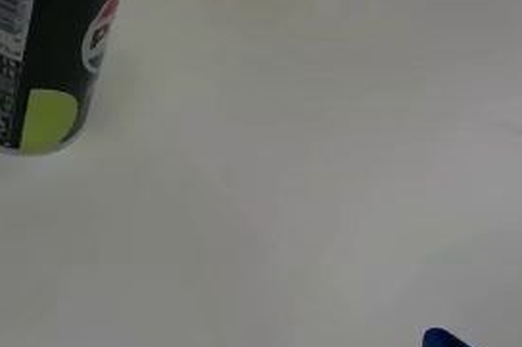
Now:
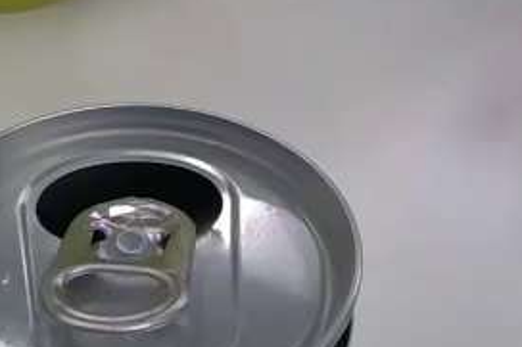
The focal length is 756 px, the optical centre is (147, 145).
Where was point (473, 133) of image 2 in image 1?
out of view
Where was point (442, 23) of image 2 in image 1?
out of view
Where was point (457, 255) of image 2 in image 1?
out of view
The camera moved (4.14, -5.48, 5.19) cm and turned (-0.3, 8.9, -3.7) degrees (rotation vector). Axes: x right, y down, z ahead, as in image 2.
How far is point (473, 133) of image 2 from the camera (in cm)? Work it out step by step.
Match in image 1: out of view, so can't triangulate
Depth: about 45.2 cm
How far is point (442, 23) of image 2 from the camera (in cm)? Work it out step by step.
Match in image 1: out of view, so can't triangulate
Depth: about 53.4 cm
